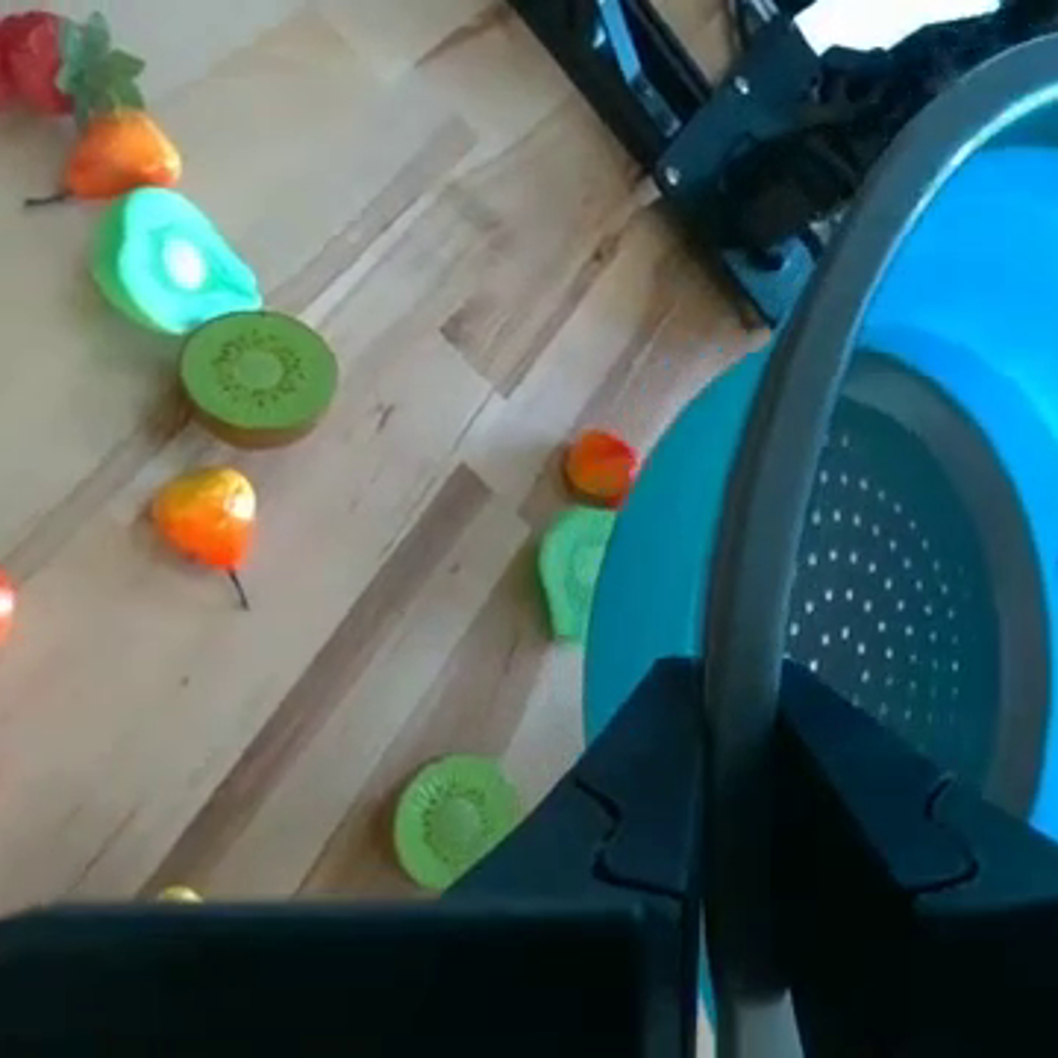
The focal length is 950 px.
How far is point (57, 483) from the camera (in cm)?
30.6
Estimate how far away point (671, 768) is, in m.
0.075
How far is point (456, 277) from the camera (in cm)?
43.1
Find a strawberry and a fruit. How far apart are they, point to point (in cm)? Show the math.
Strawberry: at (36, 48), depth ≈ 30.4 cm
Fruit: at (260, 368), depth ≈ 32.6 cm
Gap in the image plane ≈ 11.9 cm
Depth gap = 32.6 − 30.4 = 2.2 cm
Straight-line distance = √(gap in the image plane² + depth gap²) = √(11.9² + 2.2²) = 12.1 cm
